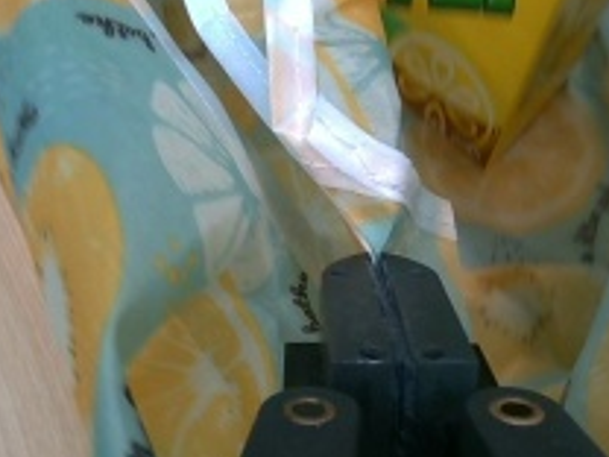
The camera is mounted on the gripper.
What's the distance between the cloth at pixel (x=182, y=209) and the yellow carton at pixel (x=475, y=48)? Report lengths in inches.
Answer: 3.2 inches.
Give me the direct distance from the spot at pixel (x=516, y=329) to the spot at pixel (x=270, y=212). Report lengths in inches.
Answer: 2.9 inches.
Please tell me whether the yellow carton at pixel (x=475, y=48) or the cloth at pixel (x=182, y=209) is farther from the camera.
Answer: The yellow carton.
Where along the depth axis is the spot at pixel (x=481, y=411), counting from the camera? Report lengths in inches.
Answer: 2.8 inches.
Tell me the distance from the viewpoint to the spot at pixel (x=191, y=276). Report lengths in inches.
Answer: 4.3 inches.
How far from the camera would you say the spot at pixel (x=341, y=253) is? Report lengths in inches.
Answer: 4.6 inches.
